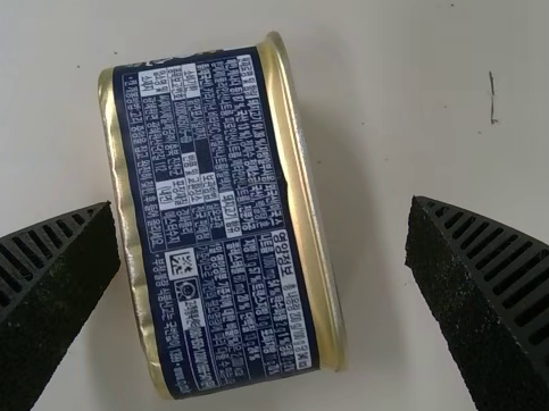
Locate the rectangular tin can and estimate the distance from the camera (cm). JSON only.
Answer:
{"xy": [227, 219], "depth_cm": 11.4}

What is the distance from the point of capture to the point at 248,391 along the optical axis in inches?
6.31

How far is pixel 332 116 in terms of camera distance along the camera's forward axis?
0.583 ft

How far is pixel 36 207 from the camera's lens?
0.529 feet

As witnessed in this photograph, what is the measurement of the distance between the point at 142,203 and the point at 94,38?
91 millimetres

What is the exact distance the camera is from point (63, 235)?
0.347 ft

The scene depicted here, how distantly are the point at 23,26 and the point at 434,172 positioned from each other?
167mm

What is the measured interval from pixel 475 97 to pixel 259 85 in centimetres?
11.1

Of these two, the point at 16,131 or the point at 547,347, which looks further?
the point at 16,131

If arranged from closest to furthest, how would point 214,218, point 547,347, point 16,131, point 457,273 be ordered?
point 547,347 → point 457,273 → point 214,218 → point 16,131

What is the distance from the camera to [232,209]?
114mm

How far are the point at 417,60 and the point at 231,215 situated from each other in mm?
118

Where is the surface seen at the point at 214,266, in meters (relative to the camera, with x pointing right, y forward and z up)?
(-0.015, 0.113, -0.015)

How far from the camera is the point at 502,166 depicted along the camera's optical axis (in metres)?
0.183

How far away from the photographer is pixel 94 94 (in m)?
0.168

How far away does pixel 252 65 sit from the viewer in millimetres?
121

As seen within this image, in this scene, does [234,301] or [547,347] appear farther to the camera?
[234,301]

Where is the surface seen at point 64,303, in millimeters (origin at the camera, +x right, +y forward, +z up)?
(-47, 100, -22)
